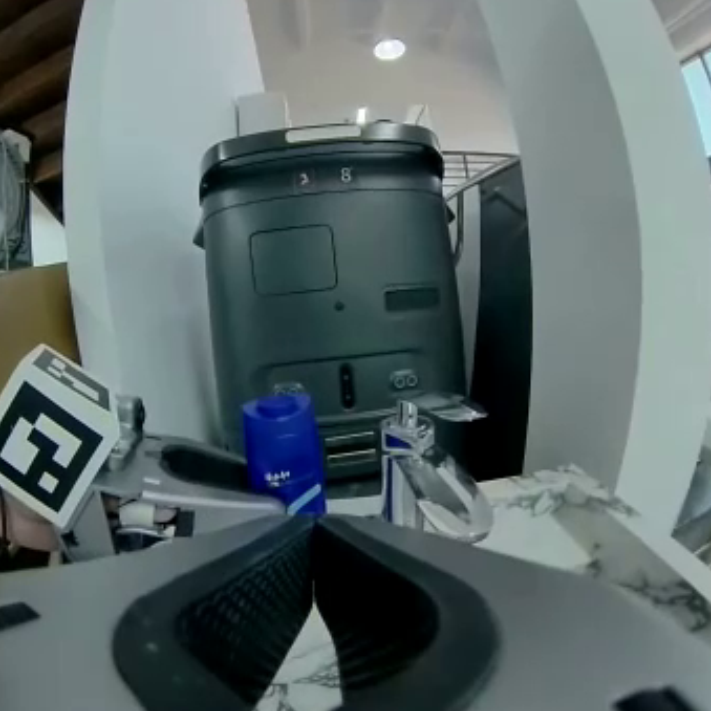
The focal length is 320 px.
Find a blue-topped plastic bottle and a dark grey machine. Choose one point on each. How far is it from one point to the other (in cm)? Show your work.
Blue-topped plastic bottle: at (286, 456), depth ≈ 21.3 cm
Dark grey machine: at (321, 238), depth ≈ 56.6 cm
Gap across the image ≈ 29.7 cm
Depth gap = 56.6 − 21.3 = 35.3 cm
Distance = √(gap across the image² + depth gap²) = √(29.7² + 35.3²) = 46.1 cm
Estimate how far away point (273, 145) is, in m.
0.48
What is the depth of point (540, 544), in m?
0.26
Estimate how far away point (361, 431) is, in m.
0.63
